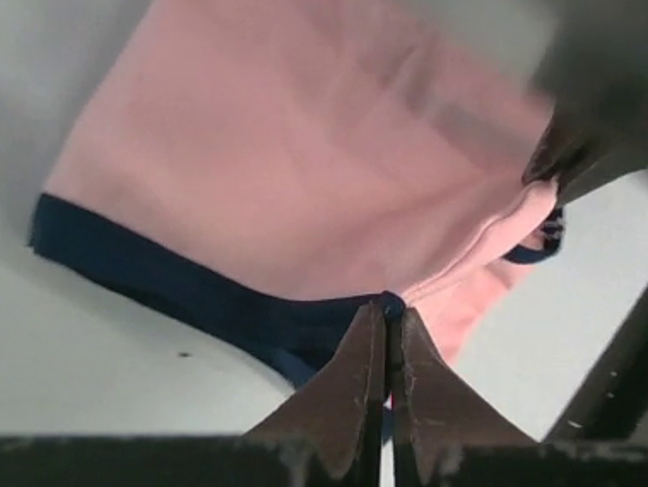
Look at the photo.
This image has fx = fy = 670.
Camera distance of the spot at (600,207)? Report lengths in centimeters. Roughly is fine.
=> 27
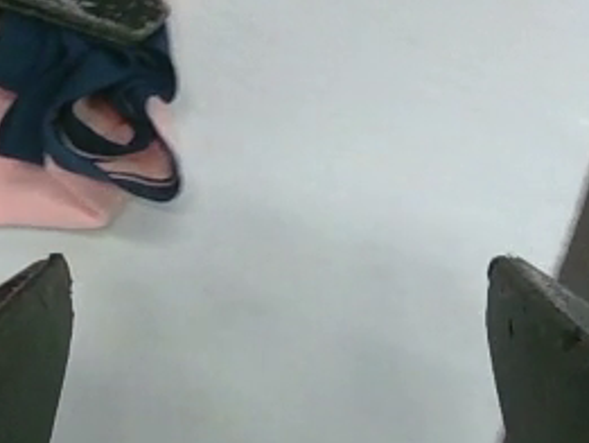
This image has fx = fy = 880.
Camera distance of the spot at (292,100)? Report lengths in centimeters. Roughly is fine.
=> 21
